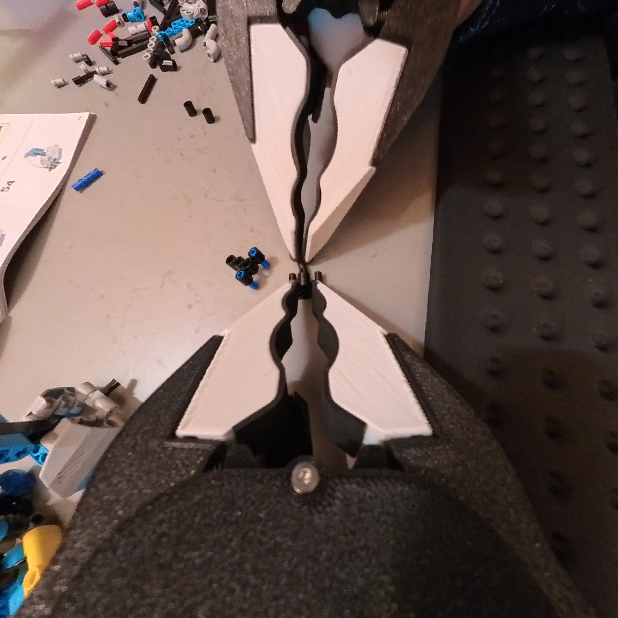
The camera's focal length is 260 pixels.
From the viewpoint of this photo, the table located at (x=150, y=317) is 0.168 m away.
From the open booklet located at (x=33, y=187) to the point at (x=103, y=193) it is 0.058 m.
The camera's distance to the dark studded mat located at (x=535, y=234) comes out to 0.139 m.
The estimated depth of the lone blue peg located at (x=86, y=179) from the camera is 0.202 m.
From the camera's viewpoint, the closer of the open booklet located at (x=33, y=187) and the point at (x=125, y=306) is the point at (x=125, y=306).
